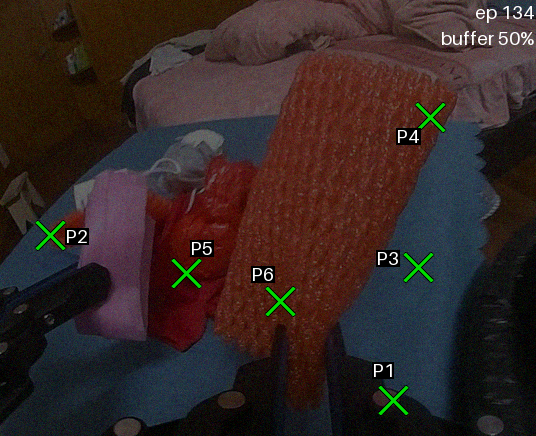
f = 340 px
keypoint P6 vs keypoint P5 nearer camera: Keypoint P6.
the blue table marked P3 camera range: 22.0 centimeters.
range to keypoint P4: 9.7 centimeters.
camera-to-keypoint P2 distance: 22.0 centimeters.
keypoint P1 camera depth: 6.7 centimeters.
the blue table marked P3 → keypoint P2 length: 27.2 centimeters.
